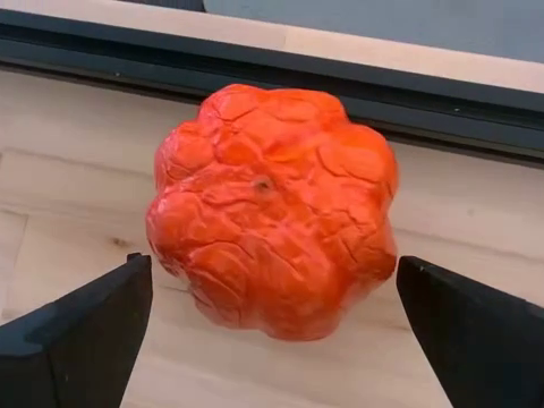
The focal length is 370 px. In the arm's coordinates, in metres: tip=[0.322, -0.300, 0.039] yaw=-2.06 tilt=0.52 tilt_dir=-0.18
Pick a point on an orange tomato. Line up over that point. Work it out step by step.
Orange tomato: pixel (268, 226)
Where the gripper would land: (282, 269)
Gap right in the image ≈ -0.002 m
Gap up in the image ≈ 0.012 m
Image right, in the arm's axes = (cos(yaw), sin(yaw)) = (cos(-2.06), sin(-2.06)) = (-0.470, -0.883)
Image up, in the arm's axes = (-sin(yaw), cos(yaw)) = (0.883, -0.470)
Move = gap right × image right + gap up × image up = -0.002 × (-0.470, -0.883) + 0.012 × (0.883, -0.470) = (0.012, -0.004) m
Goal = tip + move = (0.322, -0.300) + (0.012, -0.004) = (0.334, -0.304) m
Distance to move = √(0.012² + (-0.004)²) = 0.013 m
Lined up before the move (within 0.02 m)? 0.013 < 0.02, so yes
